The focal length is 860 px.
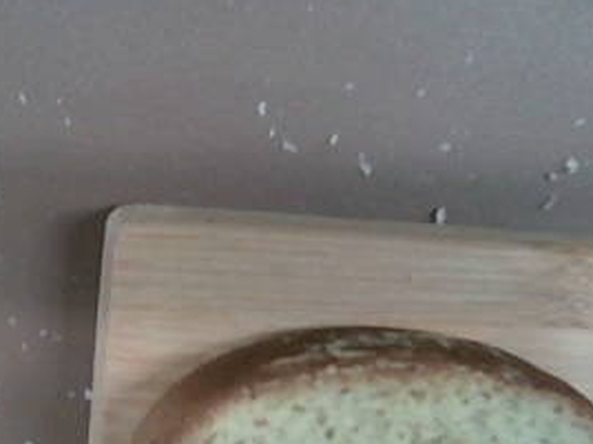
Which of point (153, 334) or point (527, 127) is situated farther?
point (527, 127)

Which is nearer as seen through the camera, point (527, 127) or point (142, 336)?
point (142, 336)

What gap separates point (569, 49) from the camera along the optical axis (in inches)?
7.32

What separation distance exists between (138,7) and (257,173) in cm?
3.9

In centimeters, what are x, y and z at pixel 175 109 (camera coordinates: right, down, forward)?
(-2.4, -2.1, 16.8)

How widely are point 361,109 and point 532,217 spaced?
4.7 centimetres

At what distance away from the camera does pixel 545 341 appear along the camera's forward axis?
0.609 ft

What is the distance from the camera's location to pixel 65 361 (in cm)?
17.3

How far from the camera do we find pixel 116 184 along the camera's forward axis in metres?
0.168

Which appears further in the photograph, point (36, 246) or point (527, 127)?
point (527, 127)

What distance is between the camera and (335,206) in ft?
0.593

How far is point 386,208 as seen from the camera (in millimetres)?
184

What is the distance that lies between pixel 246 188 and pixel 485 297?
0.176 feet

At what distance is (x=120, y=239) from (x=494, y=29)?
0.086m

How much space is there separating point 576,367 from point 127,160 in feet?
0.346

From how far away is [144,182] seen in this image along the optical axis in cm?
16.9

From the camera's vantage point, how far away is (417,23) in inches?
6.95

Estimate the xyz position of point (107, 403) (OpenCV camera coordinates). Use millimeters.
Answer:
(-37, 35, 162)

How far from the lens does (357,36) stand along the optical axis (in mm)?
174

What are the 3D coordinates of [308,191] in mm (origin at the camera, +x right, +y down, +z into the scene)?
(2, -6, 179)

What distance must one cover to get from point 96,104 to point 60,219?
23 millimetres
